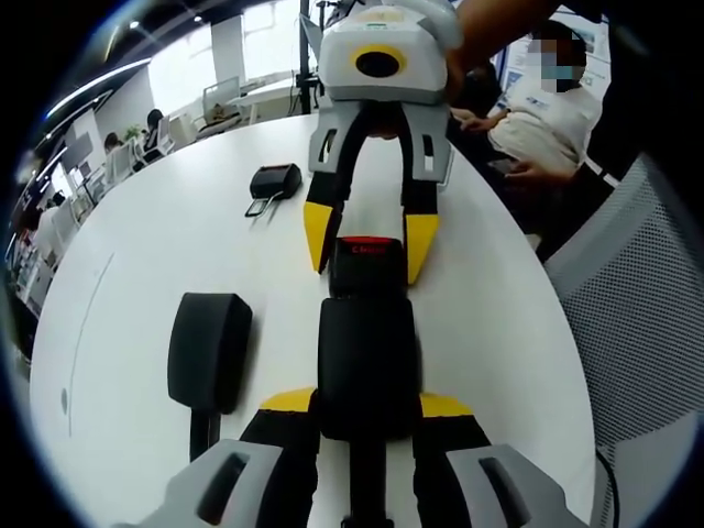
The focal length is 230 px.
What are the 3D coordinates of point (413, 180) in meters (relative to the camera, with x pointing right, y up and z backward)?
(0.032, 0.065, -0.136)

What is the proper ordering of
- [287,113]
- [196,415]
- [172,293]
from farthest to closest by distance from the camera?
1. [287,113]
2. [172,293]
3. [196,415]

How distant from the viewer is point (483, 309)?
0.159m

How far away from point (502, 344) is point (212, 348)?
0.190 meters

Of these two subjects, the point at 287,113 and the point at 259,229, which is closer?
the point at 259,229

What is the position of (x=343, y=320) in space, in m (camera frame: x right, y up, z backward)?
(-0.010, -0.020, -0.121)

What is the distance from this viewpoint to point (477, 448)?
0.182 feet

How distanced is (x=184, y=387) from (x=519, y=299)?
0.251m

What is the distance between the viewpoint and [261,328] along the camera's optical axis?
0.148 m

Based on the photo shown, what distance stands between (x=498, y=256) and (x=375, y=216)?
0.407ft

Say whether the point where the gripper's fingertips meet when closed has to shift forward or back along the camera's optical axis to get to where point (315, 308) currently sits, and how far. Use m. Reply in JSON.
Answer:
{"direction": "forward", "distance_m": 0.043}

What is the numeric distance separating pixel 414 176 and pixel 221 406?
0.600 ft

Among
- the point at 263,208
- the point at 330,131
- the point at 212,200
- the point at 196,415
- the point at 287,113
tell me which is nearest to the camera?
the point at 196,415

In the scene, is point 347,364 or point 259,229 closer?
point 347,364

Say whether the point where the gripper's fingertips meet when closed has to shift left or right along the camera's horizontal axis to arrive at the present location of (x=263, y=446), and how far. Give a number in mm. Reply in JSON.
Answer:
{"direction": "left", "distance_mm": 36}

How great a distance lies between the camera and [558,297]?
6.53 inches

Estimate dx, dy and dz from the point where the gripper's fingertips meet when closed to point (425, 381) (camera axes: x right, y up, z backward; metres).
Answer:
(0.035, -0.002, -0.014)

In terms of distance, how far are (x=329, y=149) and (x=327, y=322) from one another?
0.400 feet

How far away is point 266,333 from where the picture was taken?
0.146 meters

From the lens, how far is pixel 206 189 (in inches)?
10.45

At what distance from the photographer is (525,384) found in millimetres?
123

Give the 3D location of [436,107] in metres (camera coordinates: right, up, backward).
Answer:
(0.051, 0.122, -0.122)

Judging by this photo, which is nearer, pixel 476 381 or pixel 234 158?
pixel 476 381

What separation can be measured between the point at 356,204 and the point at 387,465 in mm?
224

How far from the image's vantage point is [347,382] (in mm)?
100

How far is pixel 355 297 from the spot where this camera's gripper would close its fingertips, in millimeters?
53

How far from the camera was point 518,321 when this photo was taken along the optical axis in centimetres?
15.2
